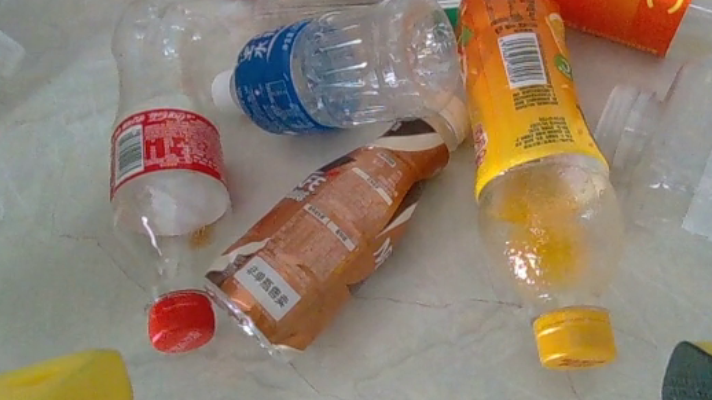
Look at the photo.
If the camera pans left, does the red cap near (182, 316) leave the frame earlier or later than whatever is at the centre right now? later
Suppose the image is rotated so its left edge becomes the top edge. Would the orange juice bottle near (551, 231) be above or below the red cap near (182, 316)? below
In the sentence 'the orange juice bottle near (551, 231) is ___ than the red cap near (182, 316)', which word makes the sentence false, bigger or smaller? smaller
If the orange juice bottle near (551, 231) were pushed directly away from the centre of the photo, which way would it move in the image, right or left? right
